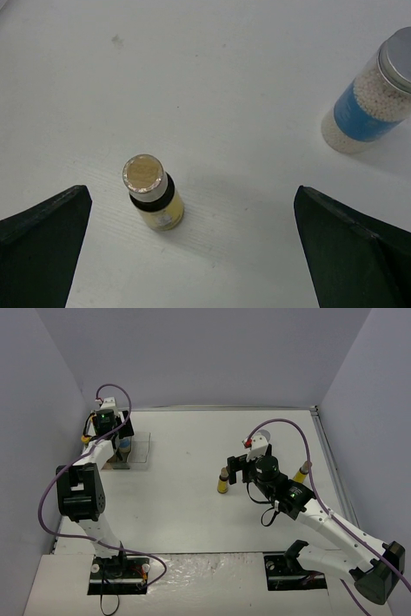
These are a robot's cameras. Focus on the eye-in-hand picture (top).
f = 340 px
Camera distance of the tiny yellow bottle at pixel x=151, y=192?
229 millimeters
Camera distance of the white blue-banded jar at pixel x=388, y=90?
277 millimeters
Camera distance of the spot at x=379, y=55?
275 millimeters
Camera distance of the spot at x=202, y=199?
373 millimeters
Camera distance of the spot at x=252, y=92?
417 millimeters
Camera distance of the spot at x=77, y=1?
458 millimeters
